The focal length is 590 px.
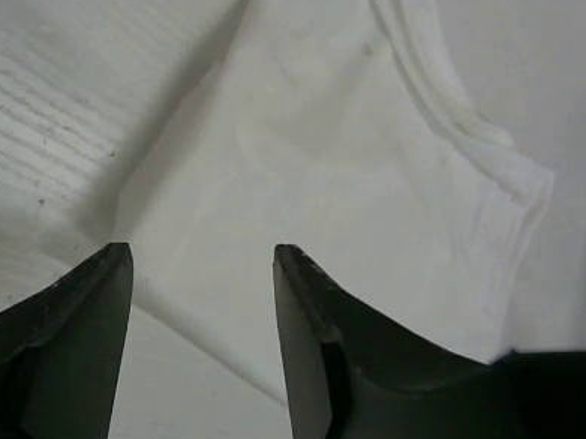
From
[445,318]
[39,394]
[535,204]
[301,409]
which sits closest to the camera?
[39,394]

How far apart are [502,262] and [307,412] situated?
1.235ft

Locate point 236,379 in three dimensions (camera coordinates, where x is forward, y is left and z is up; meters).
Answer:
(0.246, 0.024, -0.067)

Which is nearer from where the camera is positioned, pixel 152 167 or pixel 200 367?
pixel 152 167

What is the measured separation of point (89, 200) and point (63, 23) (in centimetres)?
5.5

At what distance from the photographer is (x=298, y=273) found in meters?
0.120

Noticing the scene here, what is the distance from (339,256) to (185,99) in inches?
4.76

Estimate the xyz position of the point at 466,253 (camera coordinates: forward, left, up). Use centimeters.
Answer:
(40.1, -11.2, -2.2)

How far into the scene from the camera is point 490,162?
409 millimetres

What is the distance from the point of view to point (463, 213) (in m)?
0.389

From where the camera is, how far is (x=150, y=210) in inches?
7.85

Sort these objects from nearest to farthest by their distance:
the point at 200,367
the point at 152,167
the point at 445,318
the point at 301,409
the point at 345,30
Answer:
the point at 301,409
the point at 152,167
the point at 200,367
the point at 345,30
the point at 445,318

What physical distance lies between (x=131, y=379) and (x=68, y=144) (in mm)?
86

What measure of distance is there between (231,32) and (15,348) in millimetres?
165

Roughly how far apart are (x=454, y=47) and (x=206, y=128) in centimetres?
19.9

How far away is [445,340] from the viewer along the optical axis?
0.394 m

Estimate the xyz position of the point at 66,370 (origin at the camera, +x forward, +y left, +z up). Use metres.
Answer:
(0.092, 0.037, -0.025)

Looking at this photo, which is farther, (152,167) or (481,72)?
(481,72)

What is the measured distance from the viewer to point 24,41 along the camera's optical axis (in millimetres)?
157

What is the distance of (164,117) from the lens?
0.198 metres

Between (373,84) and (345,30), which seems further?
(373,84)

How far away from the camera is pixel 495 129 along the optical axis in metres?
0.406

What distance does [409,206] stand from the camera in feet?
1.100
